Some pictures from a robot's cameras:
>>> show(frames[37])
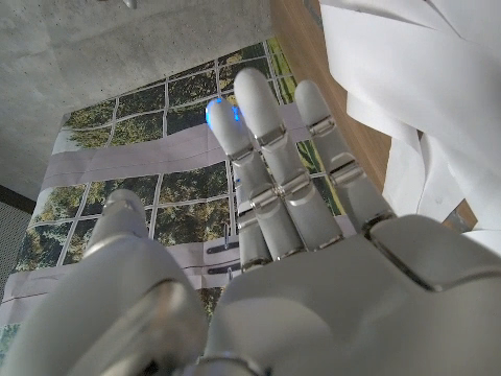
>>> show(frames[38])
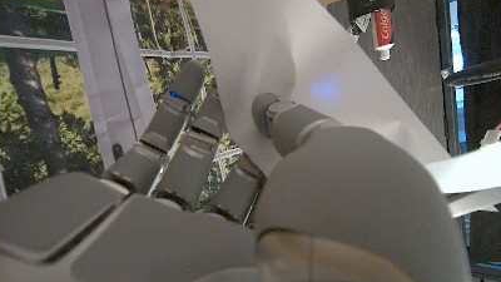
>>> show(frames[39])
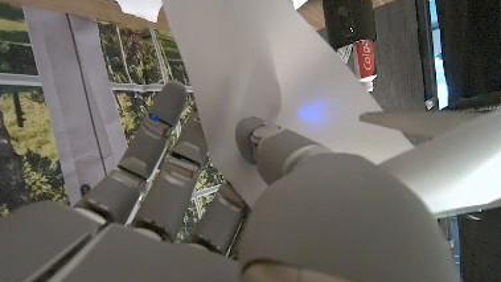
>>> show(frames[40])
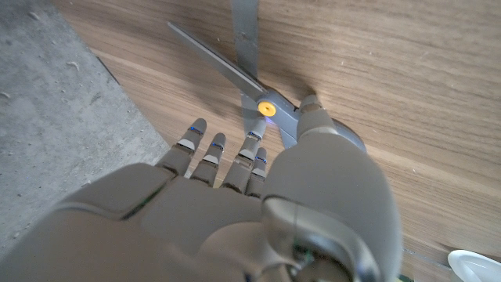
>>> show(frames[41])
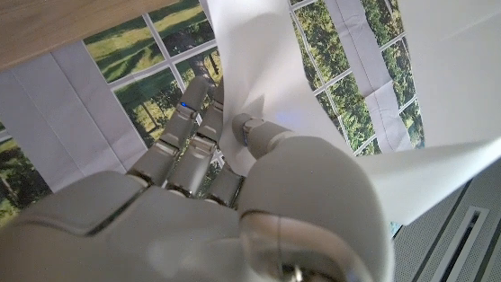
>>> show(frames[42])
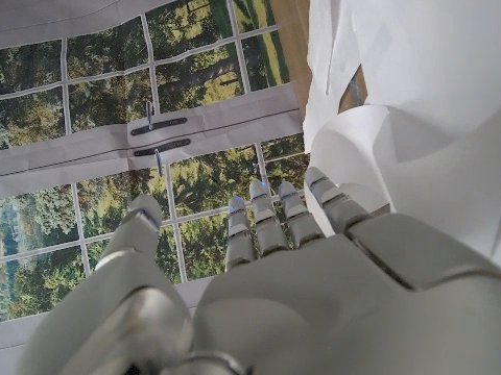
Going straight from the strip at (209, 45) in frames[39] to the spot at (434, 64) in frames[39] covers 201.0 centimeters.
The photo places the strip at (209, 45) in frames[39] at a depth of 13.7 centimeters.
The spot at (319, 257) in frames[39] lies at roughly 4.7 centimeters from the camera.
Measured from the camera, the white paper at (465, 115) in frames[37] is 20.2 centimeters away.
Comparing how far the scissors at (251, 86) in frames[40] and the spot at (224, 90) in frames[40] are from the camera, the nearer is the scissors at (251, 86) in frames[40].
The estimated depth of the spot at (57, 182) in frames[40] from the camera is 23.5 centimeters.
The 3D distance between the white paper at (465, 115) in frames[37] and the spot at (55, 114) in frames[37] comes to 135.8 centimeters.
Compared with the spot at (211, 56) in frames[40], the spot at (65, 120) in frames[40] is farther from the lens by 8.3 centimeters.
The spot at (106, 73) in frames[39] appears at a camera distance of 48.0 centimeters.
